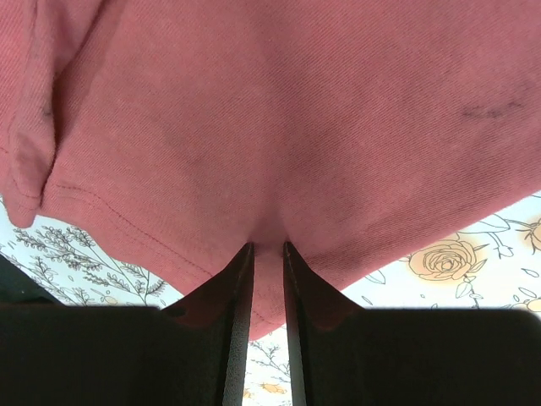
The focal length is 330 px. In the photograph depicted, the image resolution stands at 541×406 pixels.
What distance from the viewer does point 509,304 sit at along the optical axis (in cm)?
14.9

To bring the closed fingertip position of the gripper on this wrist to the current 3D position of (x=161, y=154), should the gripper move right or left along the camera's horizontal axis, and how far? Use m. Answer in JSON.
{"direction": "left", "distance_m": 0.040}

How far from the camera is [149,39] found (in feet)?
0.324

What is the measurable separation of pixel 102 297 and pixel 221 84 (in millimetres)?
173

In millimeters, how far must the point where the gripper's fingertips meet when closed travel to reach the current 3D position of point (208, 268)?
36

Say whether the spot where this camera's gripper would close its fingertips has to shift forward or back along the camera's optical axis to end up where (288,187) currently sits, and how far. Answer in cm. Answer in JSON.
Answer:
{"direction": "back", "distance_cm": 2.3}

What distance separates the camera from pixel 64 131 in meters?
0.124

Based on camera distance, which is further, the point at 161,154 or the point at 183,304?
the point at 161,154

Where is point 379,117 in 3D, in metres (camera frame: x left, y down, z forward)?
(-0.033, -0.028, 0.102)

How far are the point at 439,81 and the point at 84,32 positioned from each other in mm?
106

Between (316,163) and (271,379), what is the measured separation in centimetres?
19.8

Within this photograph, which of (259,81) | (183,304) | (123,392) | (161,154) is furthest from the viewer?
(161,154)

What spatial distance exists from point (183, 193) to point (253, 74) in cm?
5.9

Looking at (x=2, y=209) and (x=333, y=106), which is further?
(x=2, y=209)

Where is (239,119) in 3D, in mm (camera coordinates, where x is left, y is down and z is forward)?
(10, -29, 112)

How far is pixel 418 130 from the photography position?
0.102 meters

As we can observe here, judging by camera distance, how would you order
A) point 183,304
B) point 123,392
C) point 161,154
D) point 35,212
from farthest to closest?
point 35,212 > point 161,154 > point 183,304 > point 123,392

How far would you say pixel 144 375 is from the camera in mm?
32

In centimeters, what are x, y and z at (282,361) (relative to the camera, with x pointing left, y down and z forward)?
(-0.8, 10.6, 22.6)

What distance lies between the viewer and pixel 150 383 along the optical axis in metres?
0.033

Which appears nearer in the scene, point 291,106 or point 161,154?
point 291,106

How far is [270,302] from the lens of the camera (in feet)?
0.557

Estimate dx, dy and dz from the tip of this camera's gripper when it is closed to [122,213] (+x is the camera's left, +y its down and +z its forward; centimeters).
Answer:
(6.7, -1.6, 0.3)

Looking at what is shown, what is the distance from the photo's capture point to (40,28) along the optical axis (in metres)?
0.096

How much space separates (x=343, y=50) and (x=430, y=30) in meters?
0.022

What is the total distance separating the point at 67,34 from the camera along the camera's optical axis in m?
0.099

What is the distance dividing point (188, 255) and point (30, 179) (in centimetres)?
7.4
